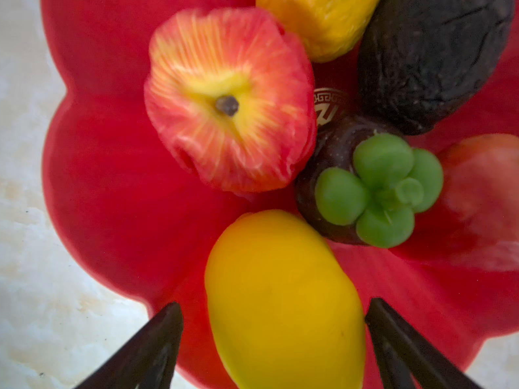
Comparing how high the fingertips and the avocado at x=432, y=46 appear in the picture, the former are lower.
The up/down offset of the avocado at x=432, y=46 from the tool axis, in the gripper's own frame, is 9.5 cm up.
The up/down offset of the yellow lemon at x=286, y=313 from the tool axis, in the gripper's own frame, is 1.7 cm up.
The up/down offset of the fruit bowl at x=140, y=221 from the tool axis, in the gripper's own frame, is 2.8 cm up.
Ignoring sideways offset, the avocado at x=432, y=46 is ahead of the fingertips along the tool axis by 3.4 cm.
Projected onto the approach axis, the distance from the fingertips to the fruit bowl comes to 2.4 cm.
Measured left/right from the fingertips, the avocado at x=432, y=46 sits 5.9 cm right.
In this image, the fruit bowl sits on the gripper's left.
